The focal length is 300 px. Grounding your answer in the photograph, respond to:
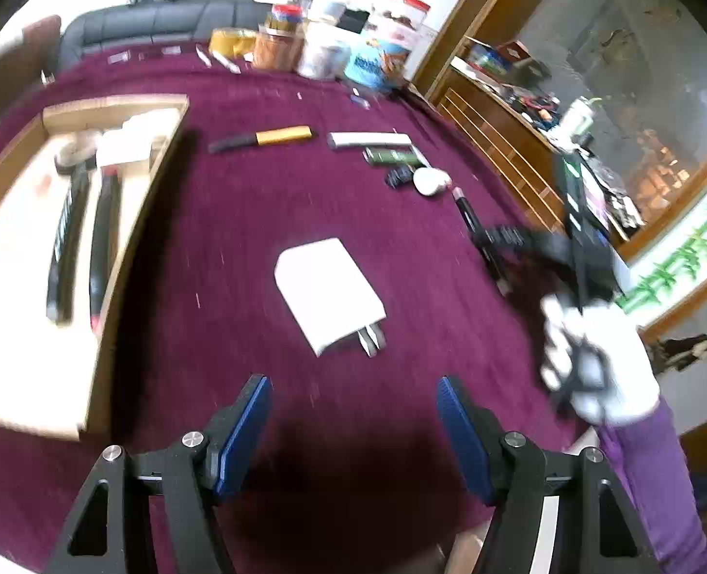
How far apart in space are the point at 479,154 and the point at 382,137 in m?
0.213

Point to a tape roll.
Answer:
(76, 151)

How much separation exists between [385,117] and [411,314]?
1.229ft

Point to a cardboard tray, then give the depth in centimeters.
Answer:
(122, 247), 12.2 centimeters

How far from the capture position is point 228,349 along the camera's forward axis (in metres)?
0.155

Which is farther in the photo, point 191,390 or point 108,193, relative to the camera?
point 108,193

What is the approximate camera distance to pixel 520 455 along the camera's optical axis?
2.45 inches

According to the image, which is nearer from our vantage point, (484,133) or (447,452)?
(447,452)

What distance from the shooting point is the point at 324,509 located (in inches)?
4.89

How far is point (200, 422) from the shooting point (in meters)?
0.126

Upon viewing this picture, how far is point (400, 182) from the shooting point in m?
0.316

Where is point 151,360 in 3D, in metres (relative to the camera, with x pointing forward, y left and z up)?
(0.132, 0.111, -0.039)

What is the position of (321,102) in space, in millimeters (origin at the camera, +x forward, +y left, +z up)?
(390, 48, 284)

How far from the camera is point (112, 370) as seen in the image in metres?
0.117

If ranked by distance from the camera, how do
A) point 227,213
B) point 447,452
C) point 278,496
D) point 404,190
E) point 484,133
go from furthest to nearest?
point 484,133, point 404,190, point 227,213, point 447,452, point 278,496

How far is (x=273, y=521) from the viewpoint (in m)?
0.111

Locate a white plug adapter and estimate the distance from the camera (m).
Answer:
(328, 294), 0.166 m

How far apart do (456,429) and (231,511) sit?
116 mm

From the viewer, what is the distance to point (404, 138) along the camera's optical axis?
1.260ft

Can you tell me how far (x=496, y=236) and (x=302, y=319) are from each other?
175mm
